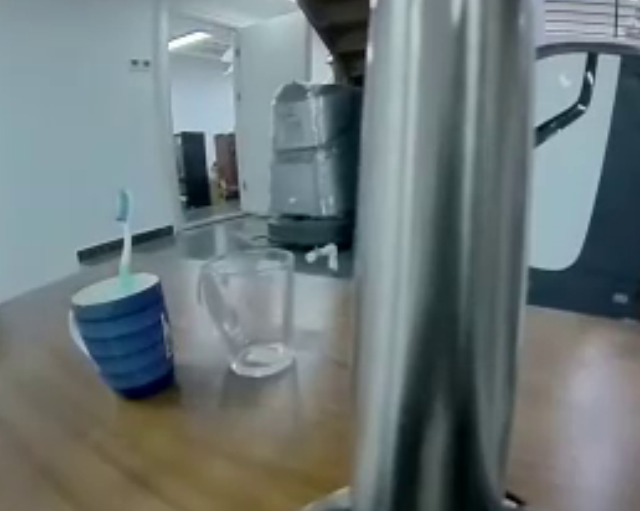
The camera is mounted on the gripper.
Of the spot at (425, 31) and the spot at (584, 159), the camera is closer to the spot at (425, 31).
The spot at (207, 142) sits 402 centimetres from the camera.
The spot at (398, 127) is at a depth of 7 centimetres.
The range from the camera to the spot at (581, 97) is 97 centimetres.
The camera sees the spot at (222, 308) at a depth of 35 centimetres.
